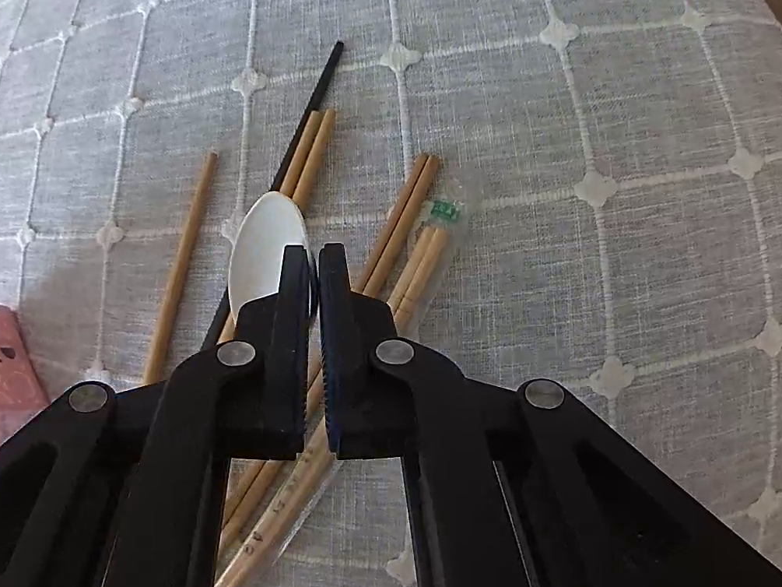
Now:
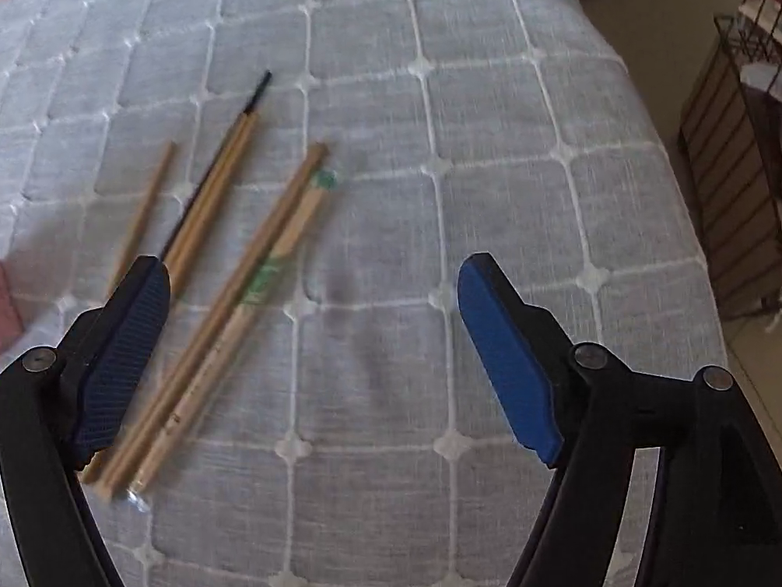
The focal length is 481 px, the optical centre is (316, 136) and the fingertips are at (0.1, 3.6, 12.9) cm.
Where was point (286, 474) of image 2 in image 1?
out of view
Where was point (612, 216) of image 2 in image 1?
out of view
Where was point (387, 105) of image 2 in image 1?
[518, 92]
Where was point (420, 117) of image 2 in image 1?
[566, 110]
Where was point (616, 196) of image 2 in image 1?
out of view
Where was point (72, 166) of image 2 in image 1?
[84, 186]
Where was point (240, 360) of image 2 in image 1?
[338, 471]
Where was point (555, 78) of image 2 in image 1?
[724, 53]
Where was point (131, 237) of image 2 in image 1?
[171, 292]
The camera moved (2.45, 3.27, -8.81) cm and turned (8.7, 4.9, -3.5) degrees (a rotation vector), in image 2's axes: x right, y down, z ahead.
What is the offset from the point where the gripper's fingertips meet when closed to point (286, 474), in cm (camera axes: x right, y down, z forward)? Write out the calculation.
Same point in image 1: out of view, so can't triangulate
Depth by eye ≈ 17.6 cm
Right of the camera ≈ -1.3 cm
Down from the camera ≈ 15.1 cm
Offset = (right, down, depth) - fingertips = (-1.3, 15.1, 17.6) - (0.1, 3.6, 12.9) = (-1.4, 11.5, 4.7) cm
Between the fingers? no
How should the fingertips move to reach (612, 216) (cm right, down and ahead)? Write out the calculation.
Same point in image 1: out of view, so can't triangulate
Depth by eye ≈ 20.4 cm
Right of the camera ≈ 14.8 cm
Down from the camera ≈ 4.0 cm
Offset = (right, down, depth) - fingertips = (14.8, 4.0, 20.4) - (0.1, 3.6, 12.9) = (14.7, 0.4, 7.5) cm
Between the fingers? no
